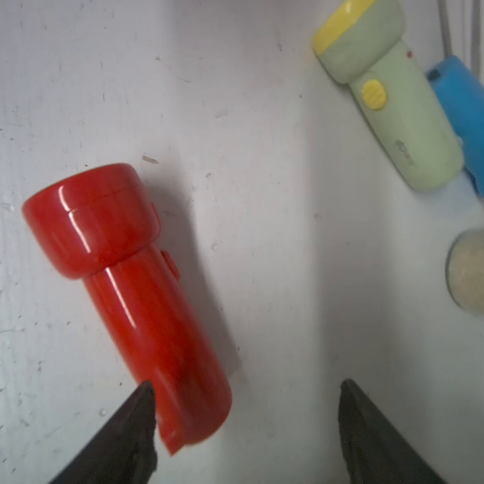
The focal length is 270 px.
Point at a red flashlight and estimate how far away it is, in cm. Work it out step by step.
Location: (93, 220)
Edges: (70, 177), (212, 433)
Apparent size = √((212 − 70)² + (433 − 177)²) = 293 px
Physical size ≈ 11.6 cm
Distance = focal length × physical size ÷ apparent size = 270 × 11.6 ÷ 293 = 10.7 cm
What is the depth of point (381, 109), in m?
0.161
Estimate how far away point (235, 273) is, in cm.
16.1
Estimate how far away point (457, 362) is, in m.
0.221
